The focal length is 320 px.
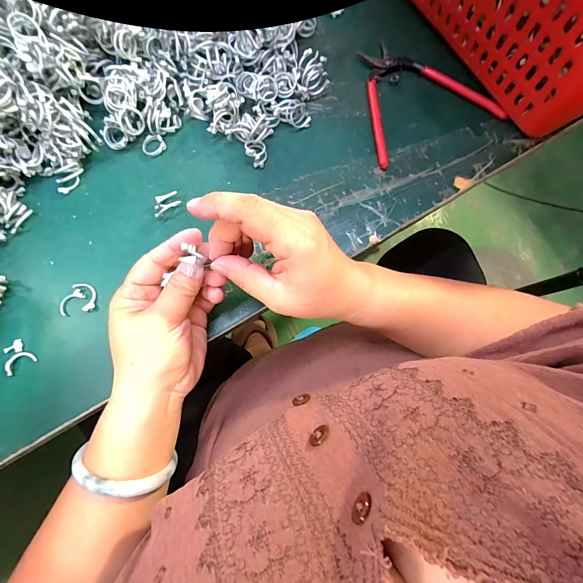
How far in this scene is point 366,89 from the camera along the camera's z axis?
34.5cm

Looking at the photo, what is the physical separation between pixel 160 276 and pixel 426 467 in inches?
7.94

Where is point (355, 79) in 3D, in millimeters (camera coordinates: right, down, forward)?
(69, -229, 351)

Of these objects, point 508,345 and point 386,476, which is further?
point 508,345

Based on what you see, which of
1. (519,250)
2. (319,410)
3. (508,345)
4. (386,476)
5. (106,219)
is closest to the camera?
(386,476)

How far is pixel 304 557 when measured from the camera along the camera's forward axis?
0.440 feet

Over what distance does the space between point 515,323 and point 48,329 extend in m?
0.389

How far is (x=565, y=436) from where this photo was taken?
0.140 meters

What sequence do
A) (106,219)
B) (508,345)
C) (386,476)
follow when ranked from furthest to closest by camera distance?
(106,219), (508,345), (386,476)

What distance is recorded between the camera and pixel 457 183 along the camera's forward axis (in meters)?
0.327

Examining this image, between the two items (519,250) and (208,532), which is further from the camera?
(519,250)

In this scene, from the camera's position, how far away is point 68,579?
0.199m

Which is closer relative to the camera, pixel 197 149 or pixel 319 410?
pixel 319 410

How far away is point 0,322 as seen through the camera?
281 millimetres

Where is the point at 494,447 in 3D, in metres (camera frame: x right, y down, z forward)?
(0.089, 0.068, 0.142)

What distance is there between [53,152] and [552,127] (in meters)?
0.475

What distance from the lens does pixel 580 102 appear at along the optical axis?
282 millimetres

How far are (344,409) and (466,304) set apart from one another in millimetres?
140

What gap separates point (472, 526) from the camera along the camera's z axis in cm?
12.8

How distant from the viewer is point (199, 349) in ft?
0.822

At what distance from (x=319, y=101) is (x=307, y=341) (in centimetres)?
25.5

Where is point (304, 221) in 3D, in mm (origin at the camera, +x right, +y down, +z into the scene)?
(8, -42, 198)

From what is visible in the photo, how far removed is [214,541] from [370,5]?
20.10 inches
